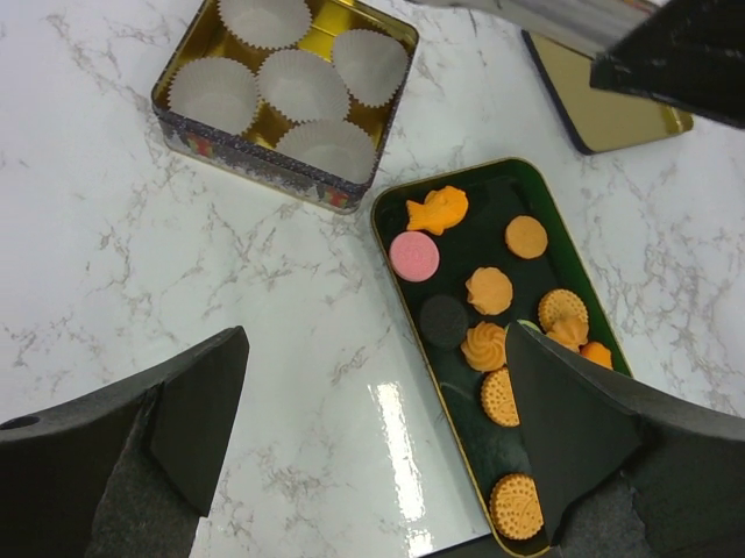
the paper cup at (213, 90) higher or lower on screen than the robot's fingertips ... higher
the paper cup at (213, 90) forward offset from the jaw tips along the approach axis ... 0.27m
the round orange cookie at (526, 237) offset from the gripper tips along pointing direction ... 0.22m
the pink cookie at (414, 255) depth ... 0.39m
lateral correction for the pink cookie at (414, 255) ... right by 0.03m
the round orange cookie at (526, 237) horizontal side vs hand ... right
